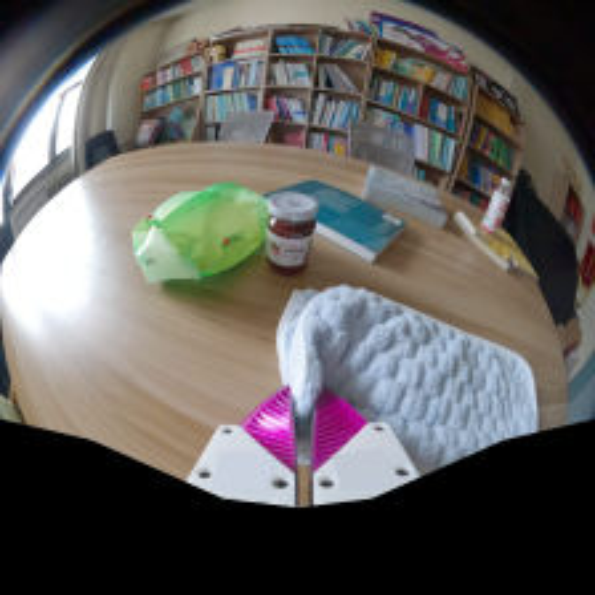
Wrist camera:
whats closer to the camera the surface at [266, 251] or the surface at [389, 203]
the surface at [266, 251]
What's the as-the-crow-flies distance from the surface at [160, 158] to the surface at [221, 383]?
approximately 40.1 inches
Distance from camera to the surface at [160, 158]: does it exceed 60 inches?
nope
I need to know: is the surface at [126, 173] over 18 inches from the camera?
yep
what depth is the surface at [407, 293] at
approximately 11.8 inches
